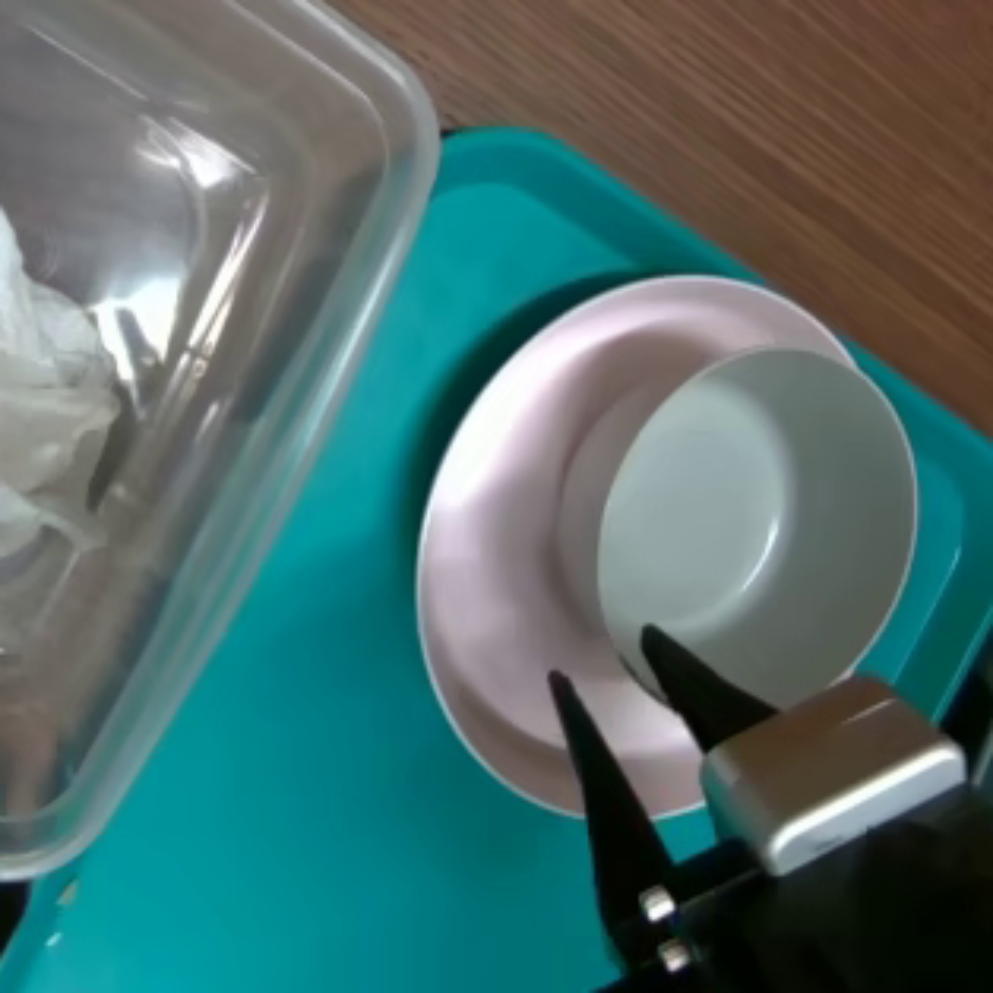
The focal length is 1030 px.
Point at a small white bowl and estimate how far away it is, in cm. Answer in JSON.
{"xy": [735, 507], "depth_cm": 36.6}
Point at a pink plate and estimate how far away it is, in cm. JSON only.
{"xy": [504, 630], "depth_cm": 34.4}
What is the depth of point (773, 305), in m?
0.33
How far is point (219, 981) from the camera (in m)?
0.34
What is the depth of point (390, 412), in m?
0.33
